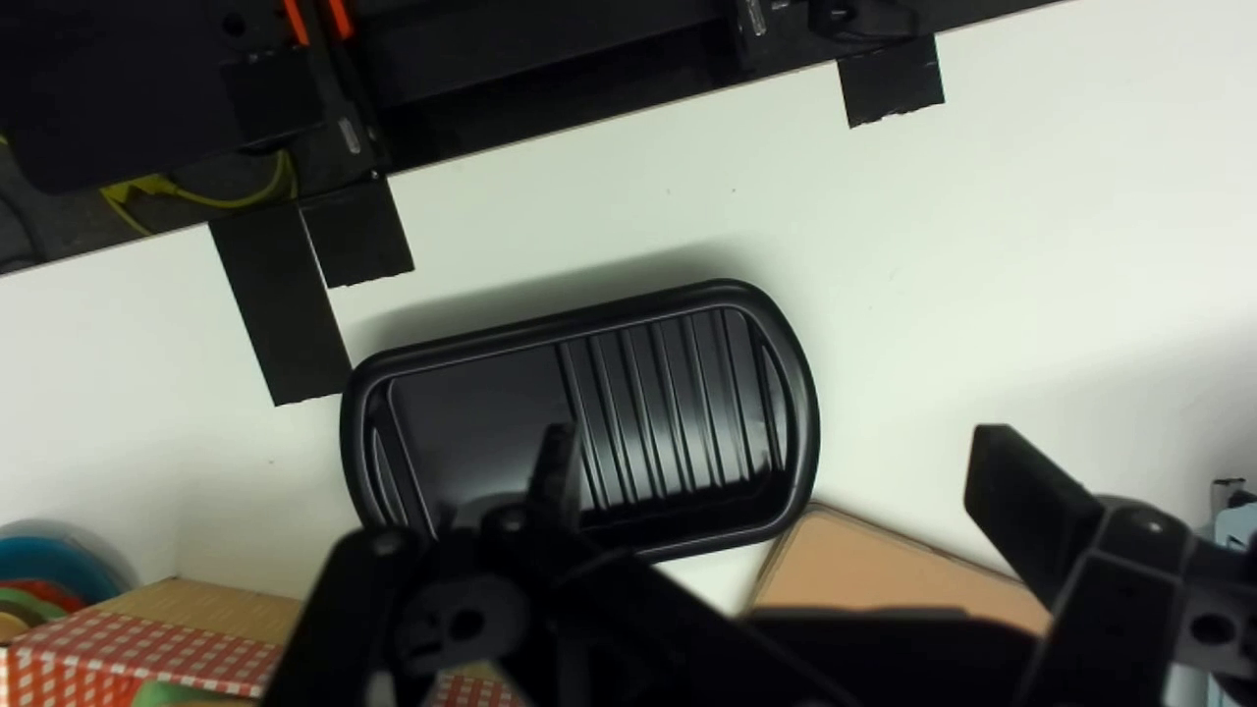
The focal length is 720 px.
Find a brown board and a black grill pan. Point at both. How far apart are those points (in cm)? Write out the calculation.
Brown board: at (879, 567), depth ≈ 42.6 cm
Black grill pan: at (580, 403), depth ≈ 40.7 cm
Difference across the image ≈ 20.1 cm
Depth difference = 42.6 - 40.7 = 1.9 cm
Distance = √(difference across the image² + depth difference²) = √(20.1² + 1.9²) = 20.2 cm
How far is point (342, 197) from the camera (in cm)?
37.8
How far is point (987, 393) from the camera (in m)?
0.413
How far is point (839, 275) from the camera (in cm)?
39.4
